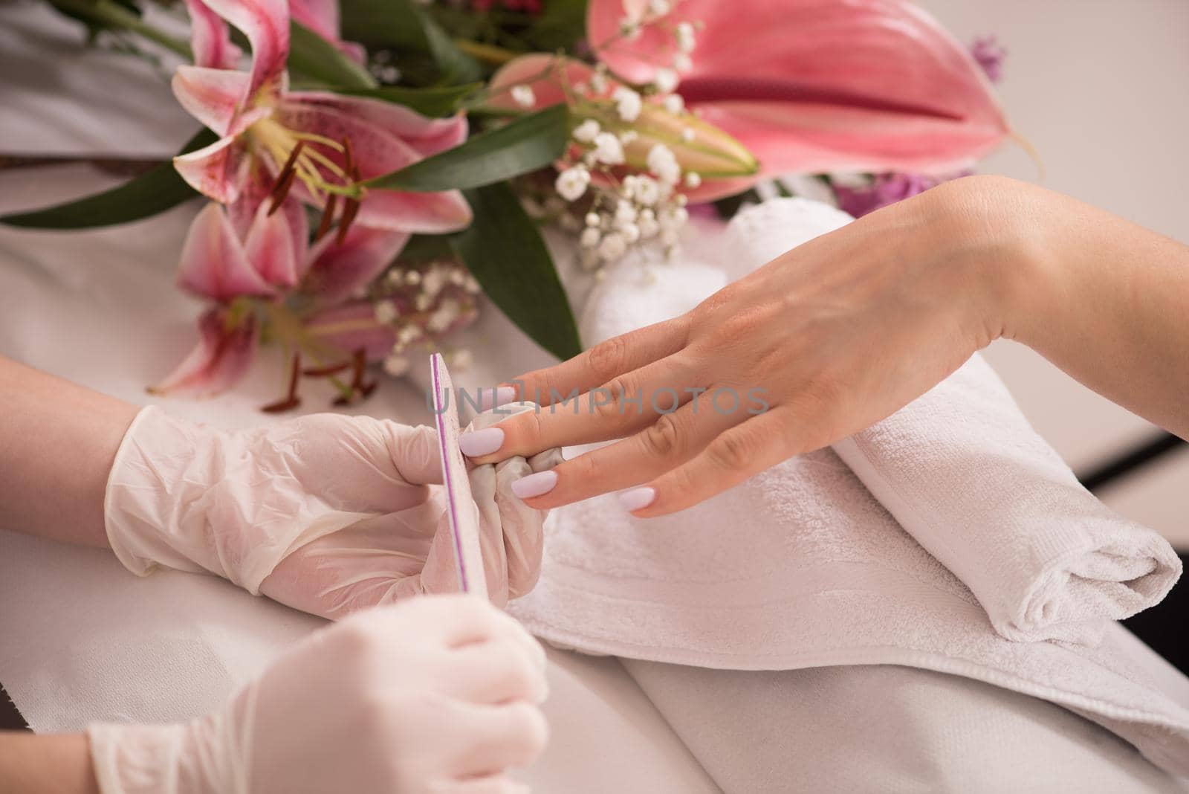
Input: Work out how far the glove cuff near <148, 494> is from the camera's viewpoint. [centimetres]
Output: Maybe 44.6 cm.
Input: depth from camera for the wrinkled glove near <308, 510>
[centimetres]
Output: Roughly 44.8 cm from the viewpoint.
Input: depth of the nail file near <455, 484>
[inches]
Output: I'd estimate 15.3 in.
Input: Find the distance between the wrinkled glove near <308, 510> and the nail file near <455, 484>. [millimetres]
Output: 89 mm
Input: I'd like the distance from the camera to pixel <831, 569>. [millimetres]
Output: 449 mm or so.
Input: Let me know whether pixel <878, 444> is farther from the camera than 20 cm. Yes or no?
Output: Yes.
